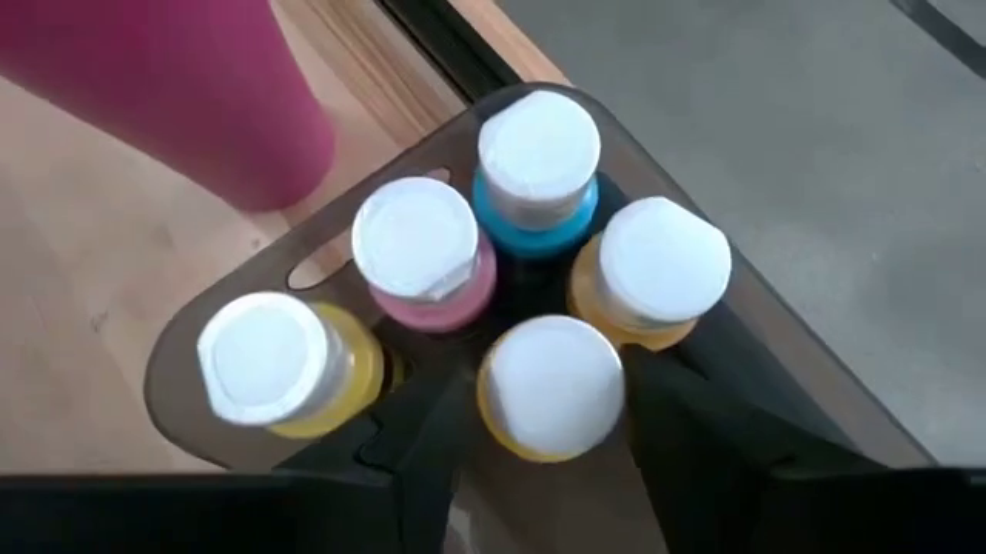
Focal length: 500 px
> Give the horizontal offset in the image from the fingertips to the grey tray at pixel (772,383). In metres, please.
Something like 0.085 m right.
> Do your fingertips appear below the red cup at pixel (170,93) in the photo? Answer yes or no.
Yes.
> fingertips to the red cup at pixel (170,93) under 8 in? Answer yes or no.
Yes
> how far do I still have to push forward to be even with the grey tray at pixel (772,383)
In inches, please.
2.3 in.
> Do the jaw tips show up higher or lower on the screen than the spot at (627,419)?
The jaw tips are higher in the image.
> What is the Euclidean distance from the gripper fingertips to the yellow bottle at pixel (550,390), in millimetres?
It measures 14 mm.
